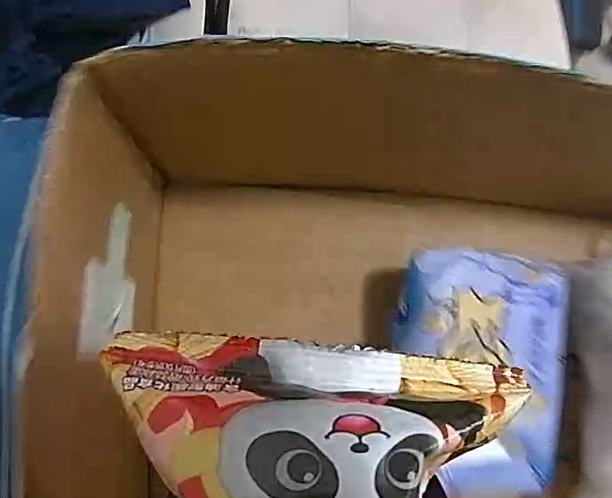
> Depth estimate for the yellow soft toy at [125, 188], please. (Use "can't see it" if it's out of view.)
can't see it
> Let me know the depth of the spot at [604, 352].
Approx. 20.2 cm
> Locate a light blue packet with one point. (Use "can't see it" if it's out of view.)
[486, 327]
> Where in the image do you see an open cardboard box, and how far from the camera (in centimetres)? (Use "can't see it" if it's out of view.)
[299, 96], 17.3 cm
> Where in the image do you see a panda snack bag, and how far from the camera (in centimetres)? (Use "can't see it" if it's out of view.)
[313, 496], 8.2 cm
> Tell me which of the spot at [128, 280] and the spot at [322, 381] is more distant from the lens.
The spot at [128, 280]
